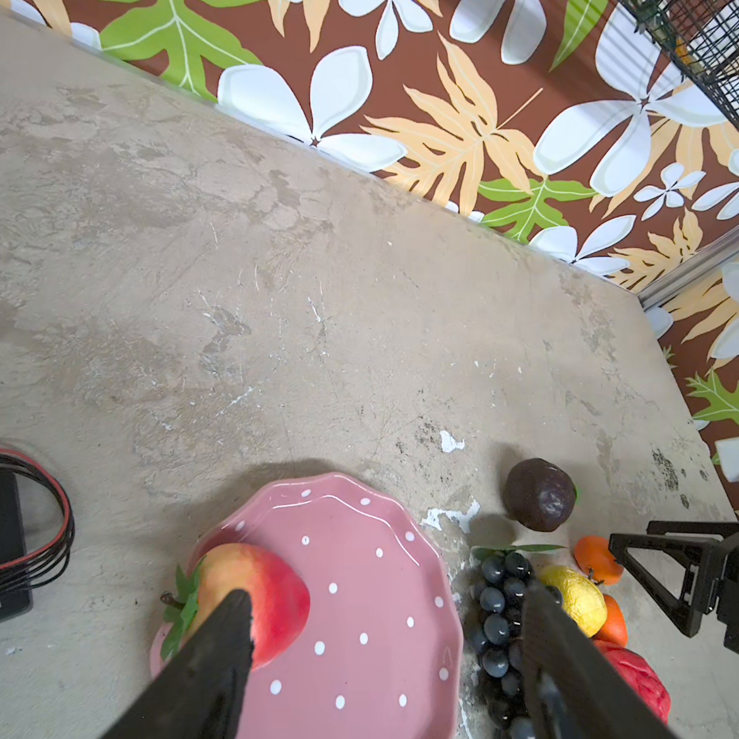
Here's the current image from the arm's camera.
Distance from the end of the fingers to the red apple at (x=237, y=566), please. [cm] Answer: 14.7 cm
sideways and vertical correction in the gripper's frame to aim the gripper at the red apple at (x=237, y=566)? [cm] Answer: left by 7.6 cm, down by 9.0 cm
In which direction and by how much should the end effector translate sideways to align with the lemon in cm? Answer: right by 15.8 cm
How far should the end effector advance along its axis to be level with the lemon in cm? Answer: 16.9 cm
